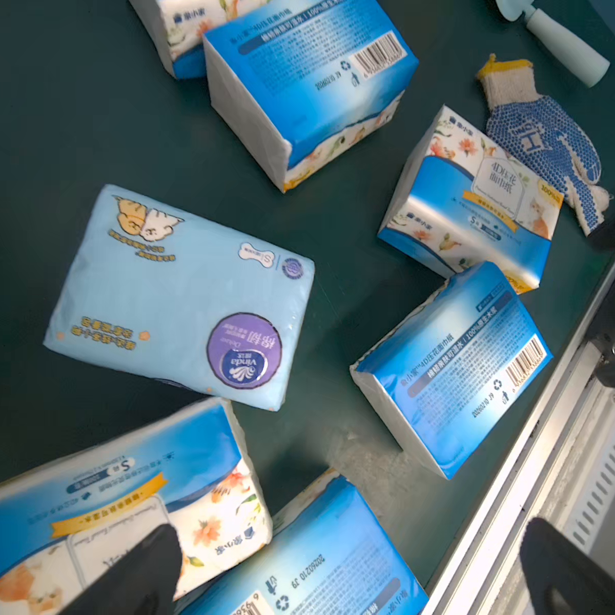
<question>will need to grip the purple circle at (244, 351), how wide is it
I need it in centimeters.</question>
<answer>4.4 centimetres or so.</answer>
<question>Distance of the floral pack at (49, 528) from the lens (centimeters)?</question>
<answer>Its depth is about 16.7 centimetres.</answer>
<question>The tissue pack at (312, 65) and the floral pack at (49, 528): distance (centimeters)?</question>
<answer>approx 29.8 centimetres</answer>
